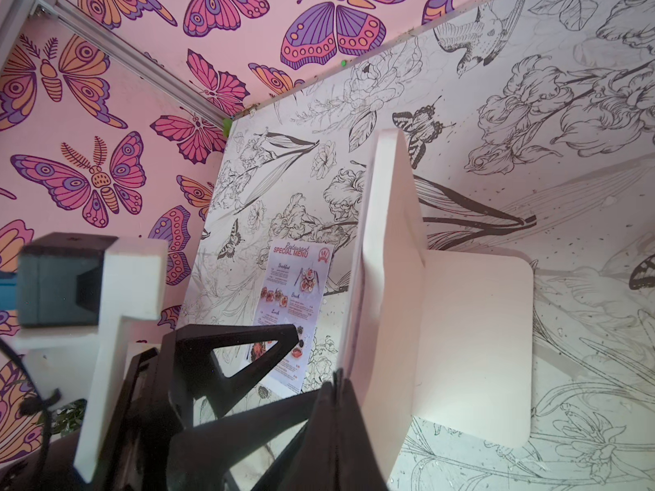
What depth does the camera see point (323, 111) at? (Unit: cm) 49.6 cm
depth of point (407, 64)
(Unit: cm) 39.9 cm
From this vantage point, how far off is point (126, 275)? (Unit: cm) 10.9 cm
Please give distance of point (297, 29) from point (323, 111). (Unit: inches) 5.4 in
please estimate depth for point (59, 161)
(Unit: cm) 54.4 cm
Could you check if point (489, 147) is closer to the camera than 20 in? yes
